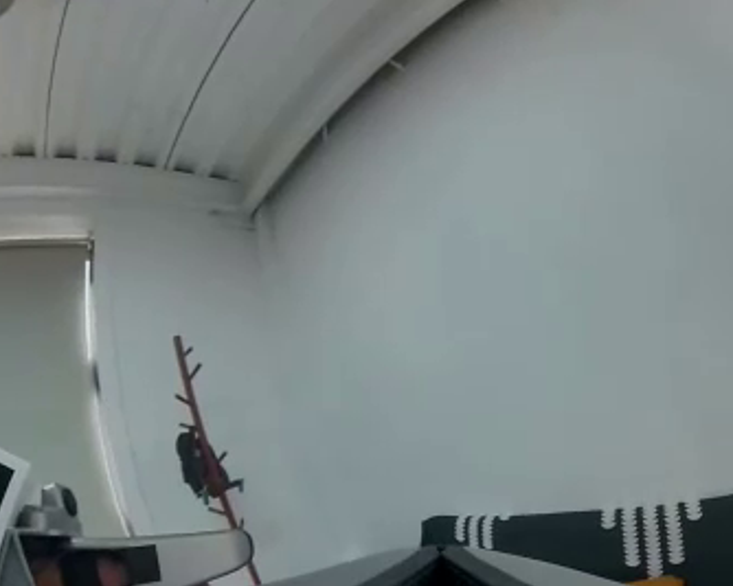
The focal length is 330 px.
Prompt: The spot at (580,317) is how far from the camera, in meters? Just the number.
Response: 0.85

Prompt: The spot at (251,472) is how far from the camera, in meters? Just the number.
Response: 1.69

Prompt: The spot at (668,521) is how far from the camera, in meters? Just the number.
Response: 0.50

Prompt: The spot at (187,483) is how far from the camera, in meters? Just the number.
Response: 1.46

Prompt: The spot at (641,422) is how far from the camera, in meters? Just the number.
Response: 0.66

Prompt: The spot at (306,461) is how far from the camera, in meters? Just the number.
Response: 1.90

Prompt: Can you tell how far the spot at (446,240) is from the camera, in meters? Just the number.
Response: 1.27

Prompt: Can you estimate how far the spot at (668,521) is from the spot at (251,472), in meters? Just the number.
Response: 1.94

